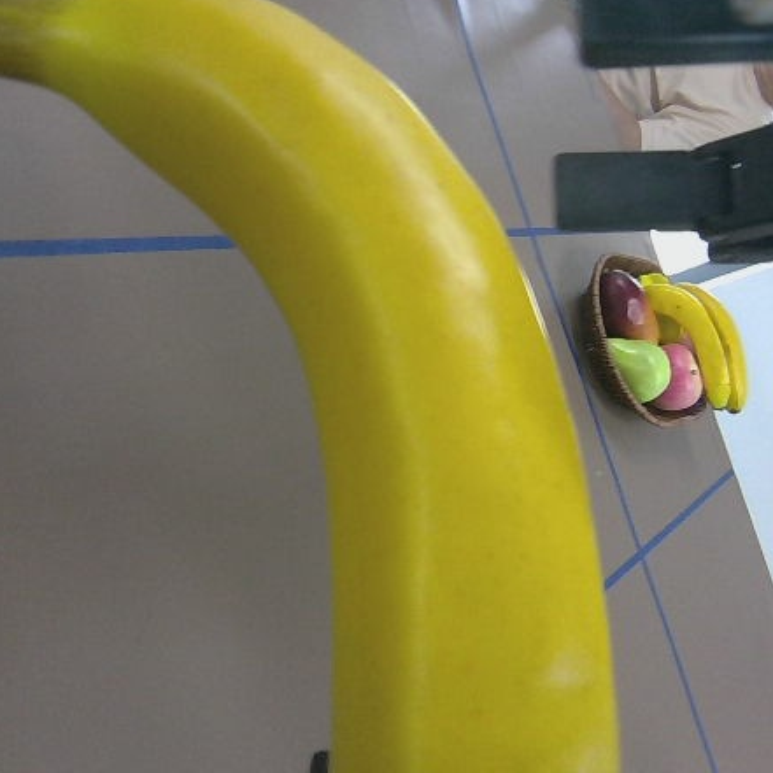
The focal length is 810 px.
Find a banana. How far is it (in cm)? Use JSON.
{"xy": [672, 300], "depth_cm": 103.7}
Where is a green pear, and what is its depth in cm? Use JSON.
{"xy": [640, 360], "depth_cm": 96.0}
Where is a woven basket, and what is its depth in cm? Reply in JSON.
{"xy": [595, 335], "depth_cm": 95.8}
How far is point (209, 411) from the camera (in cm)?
54.0
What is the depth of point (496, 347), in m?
0.128
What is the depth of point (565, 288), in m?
0.992
